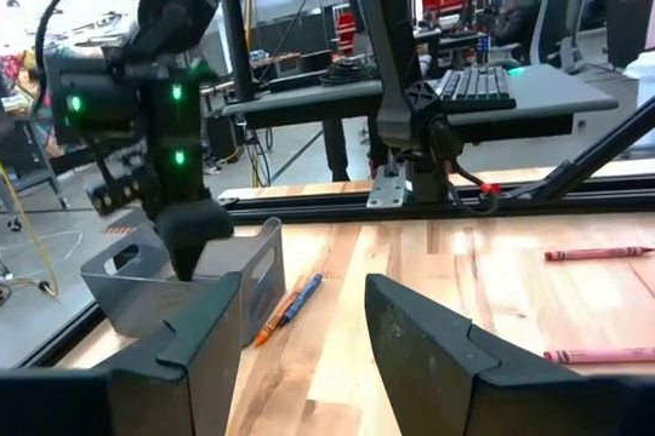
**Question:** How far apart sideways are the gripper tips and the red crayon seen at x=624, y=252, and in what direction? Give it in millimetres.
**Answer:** From here, 339mm right.

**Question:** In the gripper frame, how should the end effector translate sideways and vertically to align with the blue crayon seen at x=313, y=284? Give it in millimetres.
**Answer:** Shift 37mm right and 161mm down.

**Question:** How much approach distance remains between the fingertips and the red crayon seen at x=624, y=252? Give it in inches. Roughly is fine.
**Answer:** Approx. 10in.

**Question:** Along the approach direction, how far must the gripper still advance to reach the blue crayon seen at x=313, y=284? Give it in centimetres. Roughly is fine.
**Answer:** That'd be 29cm.

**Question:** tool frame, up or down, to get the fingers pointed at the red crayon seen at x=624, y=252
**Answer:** Go down.

